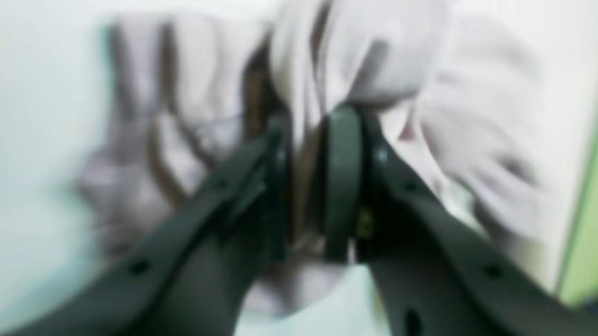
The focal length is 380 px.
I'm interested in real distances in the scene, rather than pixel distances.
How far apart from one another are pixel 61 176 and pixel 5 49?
0.045m

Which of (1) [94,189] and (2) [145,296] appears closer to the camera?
(2) [145,296]

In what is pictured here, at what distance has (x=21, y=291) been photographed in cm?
14.1

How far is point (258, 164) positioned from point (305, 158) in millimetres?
17

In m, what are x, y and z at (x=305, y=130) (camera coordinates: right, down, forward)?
(0.002, -0.011, 0.110)

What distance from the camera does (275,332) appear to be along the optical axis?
0.225 m

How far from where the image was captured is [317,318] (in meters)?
0.246

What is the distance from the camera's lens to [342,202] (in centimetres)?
9.8

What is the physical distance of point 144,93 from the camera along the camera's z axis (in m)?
0.138

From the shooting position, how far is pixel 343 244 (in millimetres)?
102

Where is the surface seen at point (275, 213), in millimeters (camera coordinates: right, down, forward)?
(-6, 12, 100)

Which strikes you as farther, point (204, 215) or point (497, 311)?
point (204, 215)

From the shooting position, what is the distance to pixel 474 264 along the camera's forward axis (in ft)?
0.207

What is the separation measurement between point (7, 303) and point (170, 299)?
0.119 meters

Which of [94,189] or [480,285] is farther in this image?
[94,189]

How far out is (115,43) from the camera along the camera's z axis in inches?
5.39

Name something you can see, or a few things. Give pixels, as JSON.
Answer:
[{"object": "plain dusty mauve cotton t-shirt", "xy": [365, 38]}]
